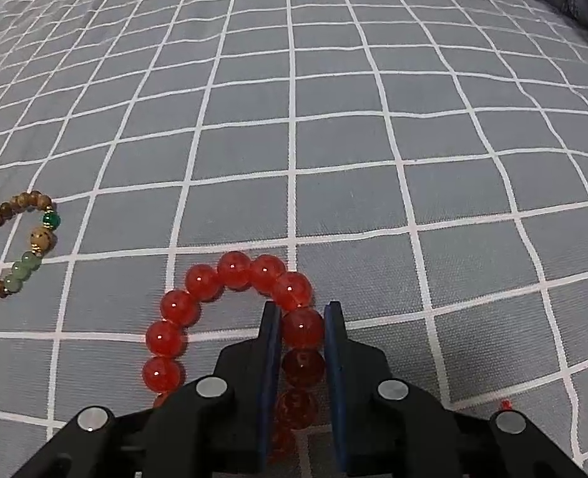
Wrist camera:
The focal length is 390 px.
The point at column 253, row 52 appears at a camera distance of 23.2 centimeters.
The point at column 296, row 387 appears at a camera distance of 12.1 centimeters.
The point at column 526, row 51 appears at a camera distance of 23.0 centimeters.
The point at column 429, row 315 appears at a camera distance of 13.2 centimeters.
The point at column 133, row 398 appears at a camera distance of 12.3 centimeters.
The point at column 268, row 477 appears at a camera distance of 11.0 centimeters.
